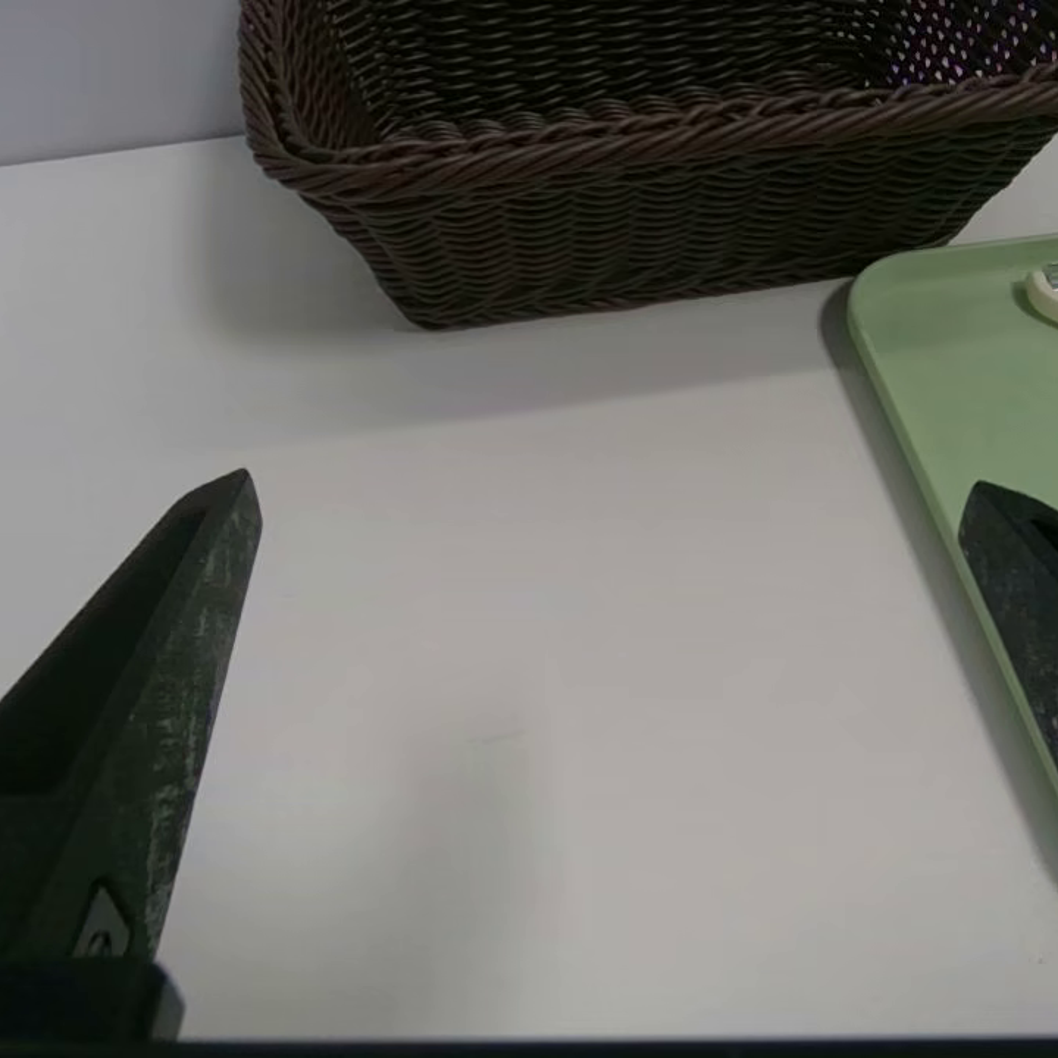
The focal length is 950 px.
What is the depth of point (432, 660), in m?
0.299
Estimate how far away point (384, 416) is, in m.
0.360
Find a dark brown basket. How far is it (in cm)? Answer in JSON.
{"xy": [570, 156], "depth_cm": 28.3}
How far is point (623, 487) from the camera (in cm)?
33.4
